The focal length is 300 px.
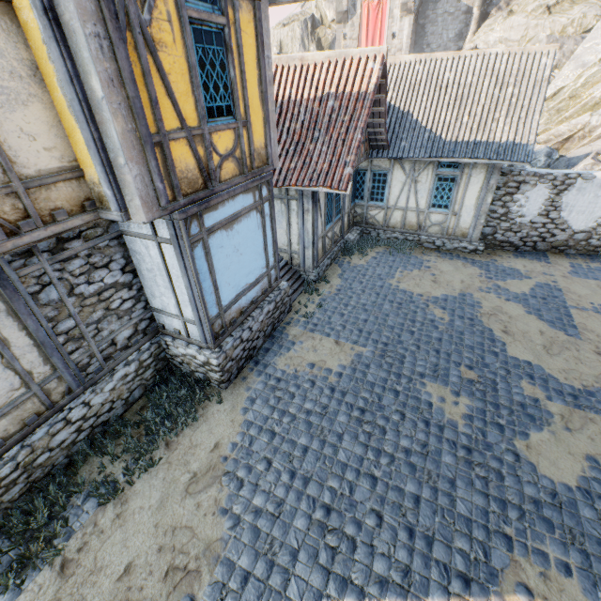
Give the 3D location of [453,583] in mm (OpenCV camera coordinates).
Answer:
(2067, 3835, 4070)

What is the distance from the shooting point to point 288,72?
29.5 ft

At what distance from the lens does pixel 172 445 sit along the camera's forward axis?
5.79 metres

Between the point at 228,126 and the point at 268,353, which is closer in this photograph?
the point at 228,126

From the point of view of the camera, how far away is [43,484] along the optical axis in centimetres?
519

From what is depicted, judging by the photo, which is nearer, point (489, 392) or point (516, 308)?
point (489, 392)

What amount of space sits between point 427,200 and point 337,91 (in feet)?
18.2

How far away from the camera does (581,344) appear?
25.2ft

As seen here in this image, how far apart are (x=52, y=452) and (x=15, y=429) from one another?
28.8 inches

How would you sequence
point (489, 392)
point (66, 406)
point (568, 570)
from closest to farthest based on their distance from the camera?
point (568, 570)
point (66, 406)
point (489, 392)

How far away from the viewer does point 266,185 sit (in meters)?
6.93

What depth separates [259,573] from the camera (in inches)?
166

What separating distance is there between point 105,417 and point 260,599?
4.25 meters

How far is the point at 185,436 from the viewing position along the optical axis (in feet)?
19.5

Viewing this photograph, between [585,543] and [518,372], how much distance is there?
132 inches

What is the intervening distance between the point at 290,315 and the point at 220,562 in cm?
578

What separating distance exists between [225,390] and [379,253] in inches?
327

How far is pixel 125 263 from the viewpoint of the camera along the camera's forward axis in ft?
19.3

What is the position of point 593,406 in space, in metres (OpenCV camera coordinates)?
(6.05, 2.18, 6.21)

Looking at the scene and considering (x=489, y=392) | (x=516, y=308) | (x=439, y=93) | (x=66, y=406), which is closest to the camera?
(x=66, y=406)

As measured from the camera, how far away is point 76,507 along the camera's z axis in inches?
195

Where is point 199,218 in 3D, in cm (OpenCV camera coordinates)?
(-176, -143, 523)
